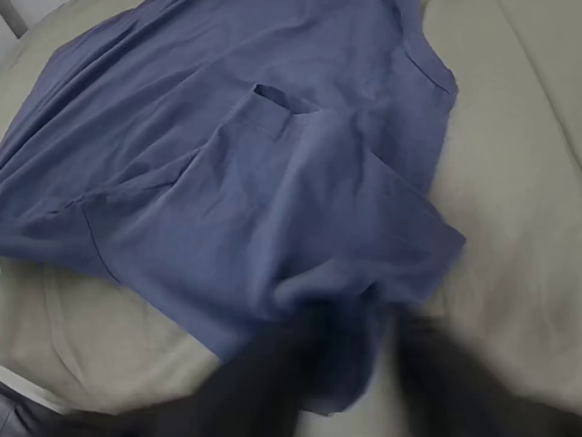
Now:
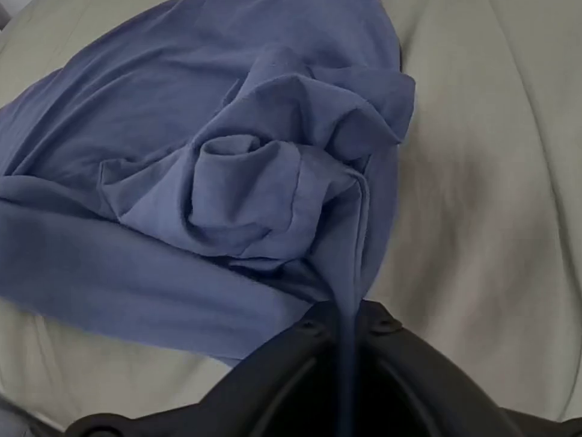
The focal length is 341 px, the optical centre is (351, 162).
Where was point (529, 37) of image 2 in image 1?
[525, 14]
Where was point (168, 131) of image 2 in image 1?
[203, 88]
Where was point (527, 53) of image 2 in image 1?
[523, 25]
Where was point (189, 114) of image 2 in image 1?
[224, 74]
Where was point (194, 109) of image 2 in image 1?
[229, 70]
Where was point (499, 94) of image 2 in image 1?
[502, 53]
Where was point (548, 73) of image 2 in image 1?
[542, 38]
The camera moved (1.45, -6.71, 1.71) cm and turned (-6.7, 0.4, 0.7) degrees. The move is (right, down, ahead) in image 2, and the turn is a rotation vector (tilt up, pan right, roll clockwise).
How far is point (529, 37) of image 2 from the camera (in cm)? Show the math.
Match in image 1: (525, 14)
Lens distortion: too large to triangulate
Depth ≈ 22.8 cm
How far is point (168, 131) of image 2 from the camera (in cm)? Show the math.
Match in image 1: (203, 88)
Lens distortion: too large to triangulate
Depth ≈ 24.0 cm
